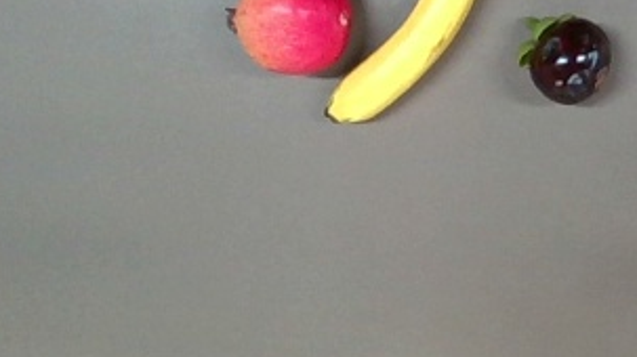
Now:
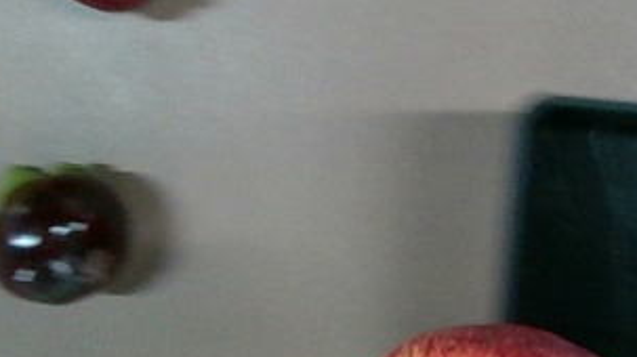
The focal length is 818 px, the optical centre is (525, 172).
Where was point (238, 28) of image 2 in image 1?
out of view
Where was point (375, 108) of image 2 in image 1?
out of view
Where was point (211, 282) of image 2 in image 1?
out of view
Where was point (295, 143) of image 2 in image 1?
out of view
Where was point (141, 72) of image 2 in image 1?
out of view
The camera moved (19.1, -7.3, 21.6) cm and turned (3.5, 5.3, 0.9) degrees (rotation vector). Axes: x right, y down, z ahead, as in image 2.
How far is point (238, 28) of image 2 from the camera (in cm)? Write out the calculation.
Same point in image 1: out of view, so can't triangulate
Depth by eye ≈ 39.3 cm
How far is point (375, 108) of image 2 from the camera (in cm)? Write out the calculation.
Same point in image 1: out of view, so can't triangulate
Depth by eye ≈ 40.1 cm
